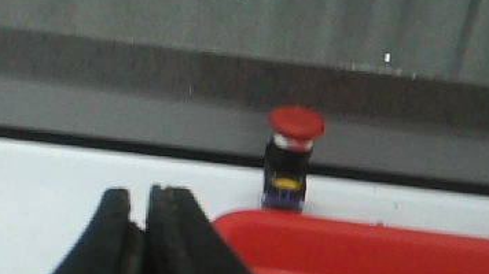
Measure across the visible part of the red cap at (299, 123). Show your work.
Physical size ~ 3.6 cm
Edges: (271, 123), (323, 123)
Apparent size = 323 - 271 = 52 px
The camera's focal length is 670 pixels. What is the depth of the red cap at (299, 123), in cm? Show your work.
Distance = focal length * physical size / apparent size = 670 * 3.6 / 52 = 46.4 cm
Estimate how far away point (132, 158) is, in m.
0.551
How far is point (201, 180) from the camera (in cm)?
53.1
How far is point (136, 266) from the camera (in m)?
0.102
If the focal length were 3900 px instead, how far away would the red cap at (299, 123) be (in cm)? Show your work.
Distance = focal length * physical size / apparent size = 3900 * 3.6 / 52 = 270.0 cm
